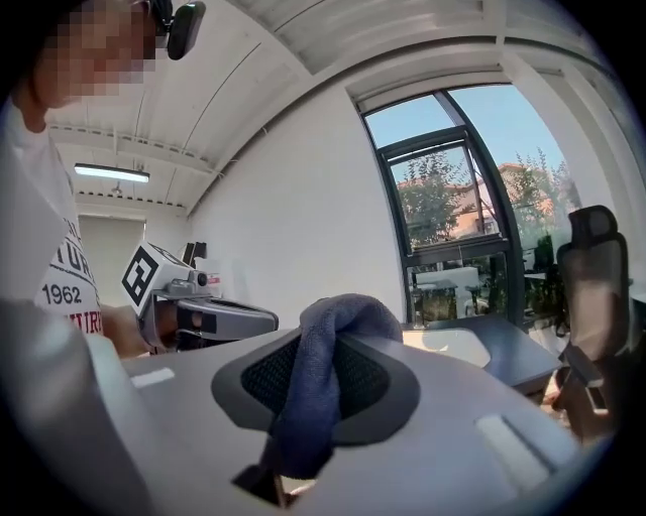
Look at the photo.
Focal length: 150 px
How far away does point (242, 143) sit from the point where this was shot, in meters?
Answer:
1.594 m.
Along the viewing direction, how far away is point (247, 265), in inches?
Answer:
61.8 in.
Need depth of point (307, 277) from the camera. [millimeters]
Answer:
1116 mm.
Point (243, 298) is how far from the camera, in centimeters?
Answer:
161.3 cm.
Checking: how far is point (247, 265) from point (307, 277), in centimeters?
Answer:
83.1 cm.
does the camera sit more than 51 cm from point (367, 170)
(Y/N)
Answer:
Y.
